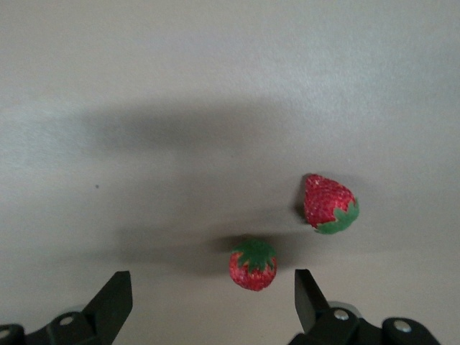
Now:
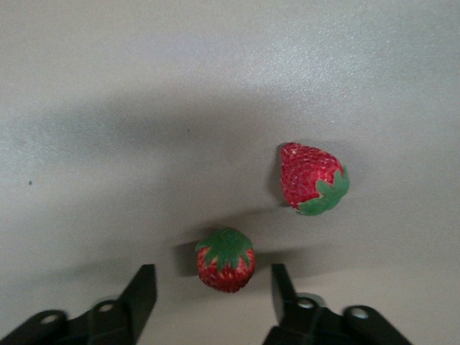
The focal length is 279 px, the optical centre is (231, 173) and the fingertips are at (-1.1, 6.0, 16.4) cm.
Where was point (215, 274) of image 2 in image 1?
[245, 274]
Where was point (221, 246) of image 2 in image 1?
[252, 252]
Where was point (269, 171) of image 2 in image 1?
[295, 194]
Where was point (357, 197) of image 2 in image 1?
[364, 222]
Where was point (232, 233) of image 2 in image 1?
[260, 242]
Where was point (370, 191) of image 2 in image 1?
[374, 218]
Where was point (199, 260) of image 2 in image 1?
[232, 262]
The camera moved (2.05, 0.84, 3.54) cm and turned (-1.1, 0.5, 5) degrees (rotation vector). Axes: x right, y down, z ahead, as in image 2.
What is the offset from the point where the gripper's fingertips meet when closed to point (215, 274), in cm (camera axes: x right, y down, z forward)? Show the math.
In image 1: (245, 274)
Lens distortion: small
Without the rotation = (245, 274) rotated by (1.1, -0.5, -5) degrees = (251, 266)
Disparity in x = 251 - 215 = 36 px
Pixels from centre = 251 - 231 = 20 px
Depth = (focal length * move right - pixels from centre * move ahead) / disparity = (279 * 2.05 - 20 * 3.54) / 36 = (571.95 - 70.8) / 36 = 501.15 / 36 = 13.9 cm
Right of the camera = (x - centre x) * depth / focal length = (215 - 231) * 13.9 / 279 = -0.8 cm
Down from the camera = (y - centre y) * depth / focal length = (274 - 173) * 13.9 / 279 = 5.0 cm
From the fingertips = (right, down, depth) - fingertips = (-0.8, 5.0, 13.9) - (-1.1, 6.0, 16.4) = (0.3, -1.0, -2.5) cm
Between the fingers? maybe
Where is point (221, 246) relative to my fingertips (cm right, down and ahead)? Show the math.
In image 1: (252, 252)
Lens distortion: small
Without the rotation = (252, 252) rotated by (1.1, -0.5, -5) degrees = (256, 244)
Disparity in x = 256 - 221 = 35 px
Pixels from centre = 256 - 231 = 25 px
Depth = (focal length * move right - pixels from centre * move ahead) / disparity = (279 * 2.05 - 25 * 3.54) / 35 = (571.95 - 88.5) / 35 = 483.45 / 35 = 13.8 cm
Right of the camera = (x - centre x) * depth / focal length = (221 - 231) * 13.8 / 279 = -0.5 cm
Down from the camera = (y - centre y) * depth / focal length = (246 - 173) * 13.8 / 279 = 3.6 cm
From the fingertips = (right, down, depth) - fingertips = (-0.5, 3.6, 13.8) - (-1.1, 6.0, 16.4) = (0.6, -2.4, -2.6) cm
Between the fingers? no
